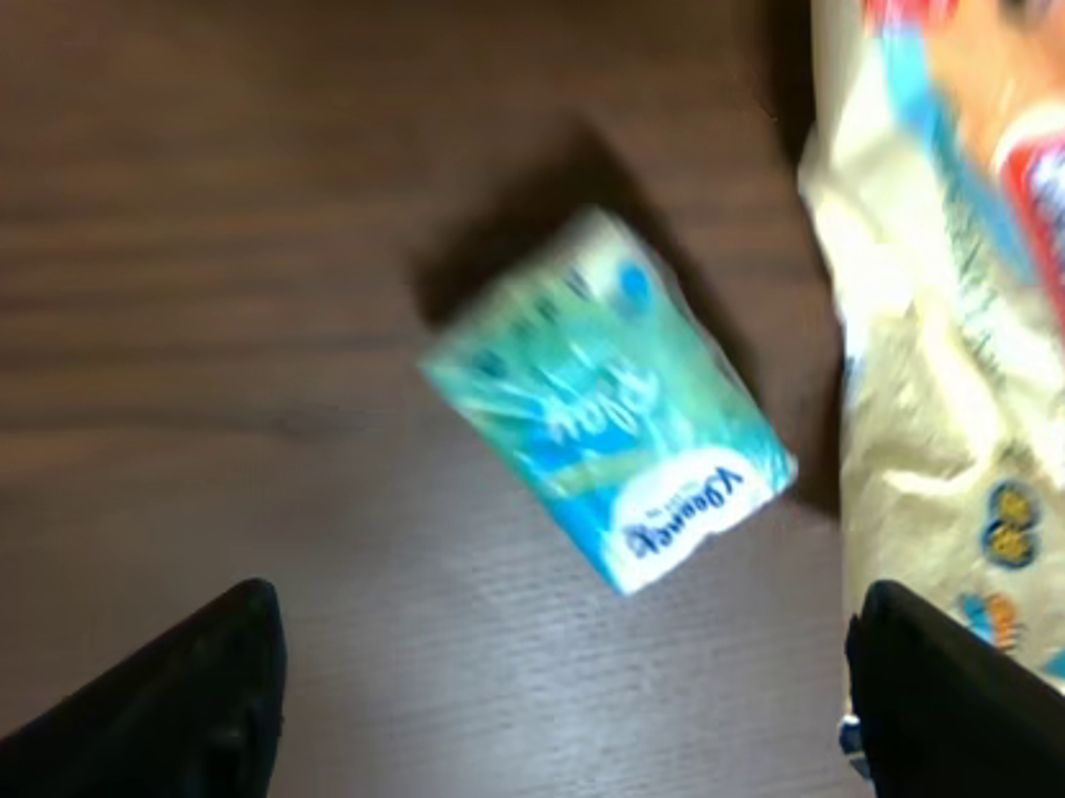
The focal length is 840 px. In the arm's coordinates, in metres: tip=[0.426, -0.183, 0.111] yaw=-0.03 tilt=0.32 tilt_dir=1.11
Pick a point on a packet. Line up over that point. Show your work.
Packet: at (581, 370)
Spot straight below the gripper: (503, 434)
Offset right in the image ≈ 0.016 m
Offset up in the image ≈ 0.014 m
Image right, in the arm's axes = (cos(yaw), sin(yaw)) = (cos(-0.03), sin(-0.03)) = (1.000, -0.030)
Image up, in the arm's axes = (-sin(yaw), cos(yaw)) = (0.030, 1.000)
Move = offset right × image right + offset up × image up = 0.016 × (1.000, -0.030) + 0.014 × (0.030, 1.000) = (0.016, 0.014) m
New position = tip + move = (0.426, -0.183) + (0.016, 0.014) = (0.442, -0.169) m
Length of the move = √(0.016² + 0.014²) = 0.021 m
Lined up to begin with (within 0.02 m)? 0.021 ≥ 0.02, so no
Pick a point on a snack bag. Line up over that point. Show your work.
Snack bag: at (1058, 14)
Spot straight below the gripper: (503, 434)
Offset right in the image ≈ 0.103 m
Offset up in the image ≈ 0.085 m
Image right, in the arm's axes = (cos(yaw), sin(yaw)) = (cos(-0.03), sin(-0.03)) = (1.000, -0.030)
Image up, in the arm's axes = (-sin(yaw), cos(yaw)) = (0.030, 1.000)
Move = offset right × image right + offset up × image up = 0.103 × (1.000, -0.030) + 0.085 × (0.030, 1.000) = (0.106, 0.082) m
New position = tip + move = (0.426, -0.183) + (0.106, 0.082) = (0.532, -0.101) m
Length of the move = √(0.106² + 0.082²) = 0.134 m
Lined up to begin with (within 0.02 m)? 0.134 ≥ 0.02, so no
